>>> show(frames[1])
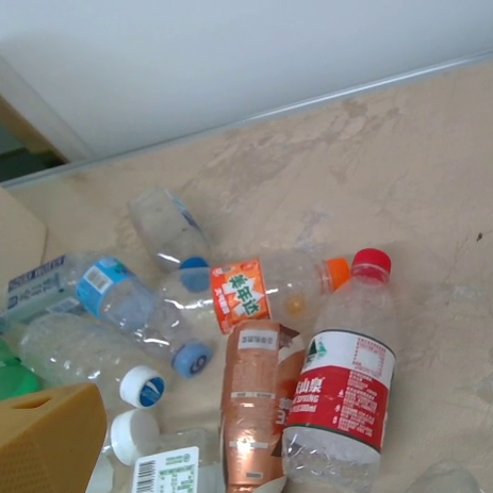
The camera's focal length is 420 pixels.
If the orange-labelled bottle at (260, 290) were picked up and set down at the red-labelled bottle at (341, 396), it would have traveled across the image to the right.
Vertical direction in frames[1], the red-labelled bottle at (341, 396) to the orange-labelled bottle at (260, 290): up.
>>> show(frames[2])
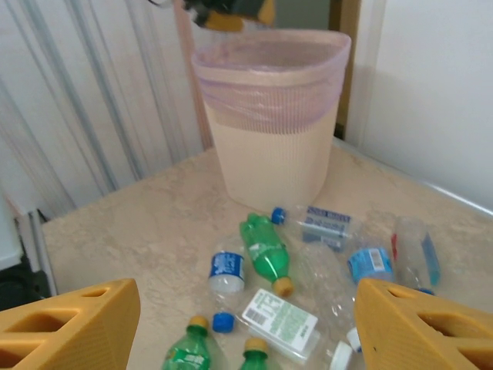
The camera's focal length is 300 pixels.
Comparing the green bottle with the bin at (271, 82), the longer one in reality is the bin.
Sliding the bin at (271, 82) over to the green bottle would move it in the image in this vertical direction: down.
